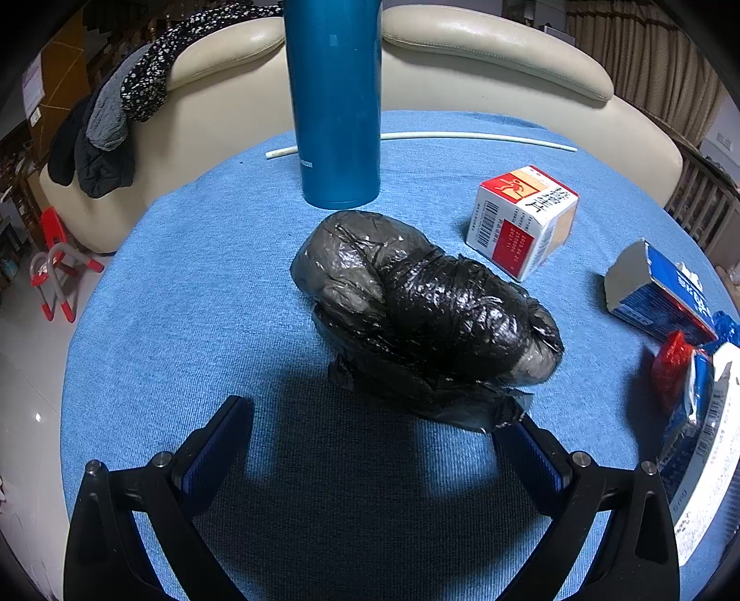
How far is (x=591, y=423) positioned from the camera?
111 mm

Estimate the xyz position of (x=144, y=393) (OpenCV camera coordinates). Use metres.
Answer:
(-0.130, 0.045, 0.122)

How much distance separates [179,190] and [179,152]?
1.683 feet

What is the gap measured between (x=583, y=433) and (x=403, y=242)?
136 millimetres

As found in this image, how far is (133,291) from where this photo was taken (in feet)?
0.551

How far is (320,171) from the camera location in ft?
0.645

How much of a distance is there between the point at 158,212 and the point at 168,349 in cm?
20.0

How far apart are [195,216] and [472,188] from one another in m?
0.270

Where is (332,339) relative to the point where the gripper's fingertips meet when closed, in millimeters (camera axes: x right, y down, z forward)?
(-15, -25, -15)

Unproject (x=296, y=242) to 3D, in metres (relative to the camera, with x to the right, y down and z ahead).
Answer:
(-0.052, -0.053, 0.195)

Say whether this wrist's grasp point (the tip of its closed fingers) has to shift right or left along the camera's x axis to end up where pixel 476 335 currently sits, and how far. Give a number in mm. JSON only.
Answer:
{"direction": "right", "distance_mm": 37}

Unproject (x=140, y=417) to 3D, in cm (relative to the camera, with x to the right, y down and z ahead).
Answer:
(-12.9, 5.7, 11.3)

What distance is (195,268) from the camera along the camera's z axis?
0.594 ft

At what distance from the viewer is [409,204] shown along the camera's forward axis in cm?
22.3

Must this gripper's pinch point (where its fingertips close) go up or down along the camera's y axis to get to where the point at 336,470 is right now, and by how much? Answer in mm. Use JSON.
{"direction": "down", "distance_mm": 30}

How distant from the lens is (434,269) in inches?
4.15

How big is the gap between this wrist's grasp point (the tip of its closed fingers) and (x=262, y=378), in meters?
0.053

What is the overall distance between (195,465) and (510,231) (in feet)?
0.611

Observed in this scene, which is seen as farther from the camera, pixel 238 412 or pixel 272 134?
pixel 272 134

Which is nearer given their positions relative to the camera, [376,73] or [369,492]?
[369,492]

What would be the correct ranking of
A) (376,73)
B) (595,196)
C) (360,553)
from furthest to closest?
(595,196) > (376,73) > (360,553)

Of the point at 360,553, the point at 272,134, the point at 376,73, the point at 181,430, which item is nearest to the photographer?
the point at 360,553

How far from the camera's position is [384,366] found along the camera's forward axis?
10.5 centimetres

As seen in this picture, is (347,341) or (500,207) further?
(500,207)

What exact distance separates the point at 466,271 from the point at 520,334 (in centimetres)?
3.1

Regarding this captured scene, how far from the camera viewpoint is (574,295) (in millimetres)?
165

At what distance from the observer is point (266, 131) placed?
526 millimetres
